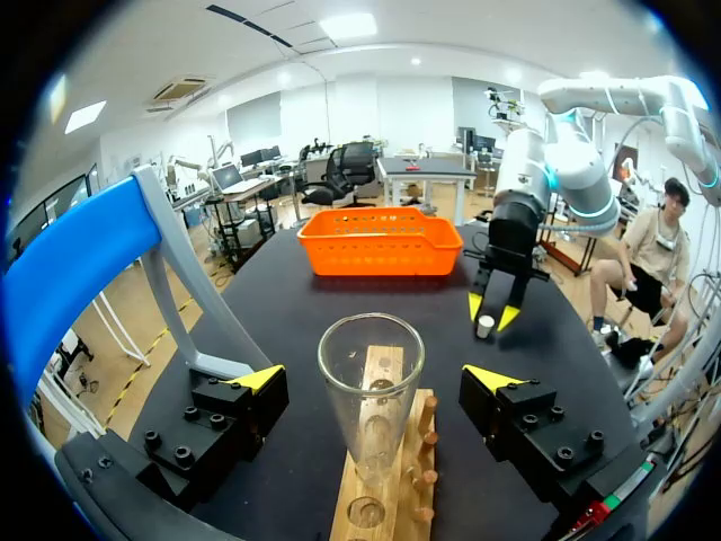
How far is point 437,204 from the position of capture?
326.4 cm

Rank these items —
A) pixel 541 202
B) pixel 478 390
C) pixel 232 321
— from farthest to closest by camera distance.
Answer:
1. pixel 541 202
2. pixel 232 321
3. pixel 478 390

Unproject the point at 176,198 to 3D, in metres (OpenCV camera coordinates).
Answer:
(-3.545, -1.505, 3.045)

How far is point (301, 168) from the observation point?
7.340ft

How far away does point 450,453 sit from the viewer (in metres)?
0.18

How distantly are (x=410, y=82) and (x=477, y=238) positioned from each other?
5.02 meters

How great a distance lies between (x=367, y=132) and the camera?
425.8cm

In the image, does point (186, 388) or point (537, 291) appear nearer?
point (186, 388)

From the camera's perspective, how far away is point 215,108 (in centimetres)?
354.9

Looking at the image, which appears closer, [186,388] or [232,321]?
[232,321]

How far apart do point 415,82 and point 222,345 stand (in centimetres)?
543.5

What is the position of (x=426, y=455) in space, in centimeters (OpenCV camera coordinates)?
(4.5, 14.5, 15.7)

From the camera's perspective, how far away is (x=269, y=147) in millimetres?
4649

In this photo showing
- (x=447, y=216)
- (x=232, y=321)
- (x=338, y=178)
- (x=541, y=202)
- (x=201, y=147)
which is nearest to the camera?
(x=232, y=321)

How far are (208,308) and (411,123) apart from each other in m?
5.24

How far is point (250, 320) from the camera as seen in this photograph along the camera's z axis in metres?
0.35

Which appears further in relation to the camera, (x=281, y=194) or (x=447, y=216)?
(x=281, y=194)

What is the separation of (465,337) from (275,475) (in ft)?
0.95

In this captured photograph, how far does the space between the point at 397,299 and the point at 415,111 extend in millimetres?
5116

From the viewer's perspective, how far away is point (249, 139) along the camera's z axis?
450.7 centimetres

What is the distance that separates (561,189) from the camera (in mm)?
287

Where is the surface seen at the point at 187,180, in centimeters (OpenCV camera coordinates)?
(-326.8, -179.2, 300.8)

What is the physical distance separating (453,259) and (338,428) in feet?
1.07
